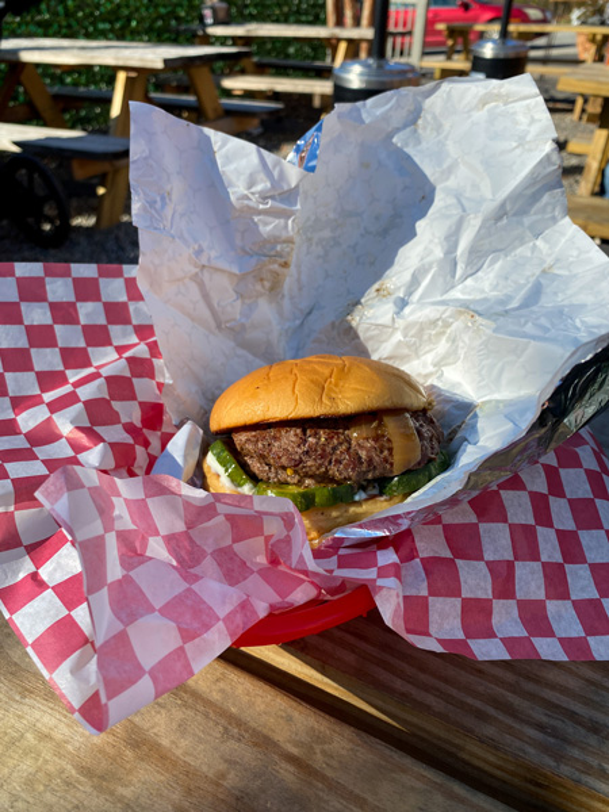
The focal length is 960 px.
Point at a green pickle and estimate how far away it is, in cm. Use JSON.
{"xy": [309, 494], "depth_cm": 47.3}
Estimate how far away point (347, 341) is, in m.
0.60
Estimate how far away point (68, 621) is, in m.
0.39
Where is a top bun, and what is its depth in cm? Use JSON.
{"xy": [316, 393], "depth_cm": 49.0}
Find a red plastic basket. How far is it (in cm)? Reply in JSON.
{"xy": [307, 619], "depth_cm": 40.0}
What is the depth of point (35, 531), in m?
0.43
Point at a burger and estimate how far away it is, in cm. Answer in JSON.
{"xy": [325, 439], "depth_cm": 49.3}
